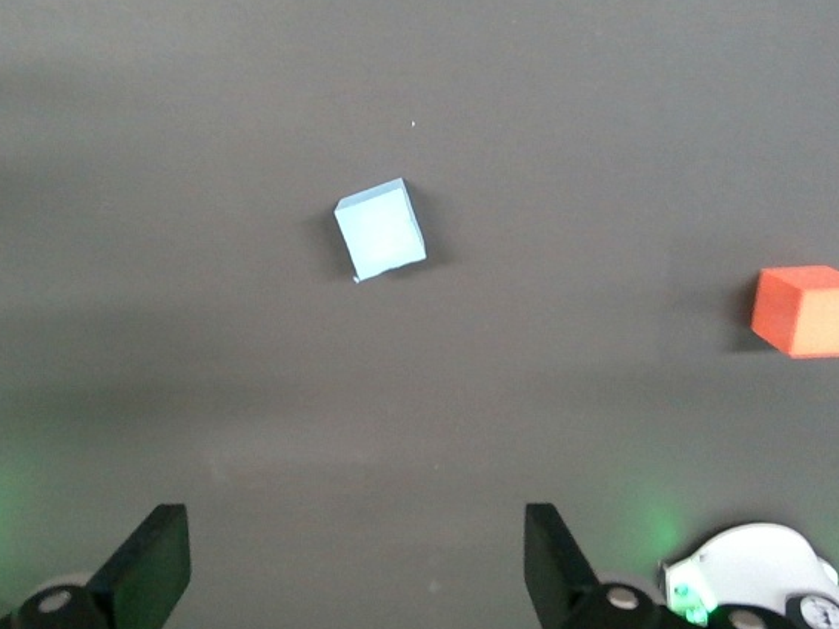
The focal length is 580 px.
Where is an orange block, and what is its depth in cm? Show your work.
Pixel: (802, 315)
Edge pixels: (802, 267), (802, 356)
Apparent size = 356 - 267 = 89 px
Physical size ≈ 8.1 cm
Distance = focal length * physical size / apparent size = 580 * 8.1 / 89 = 52.8 cm
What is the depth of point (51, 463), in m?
0.627
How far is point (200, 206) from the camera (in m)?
0.521
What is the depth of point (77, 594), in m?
0.111
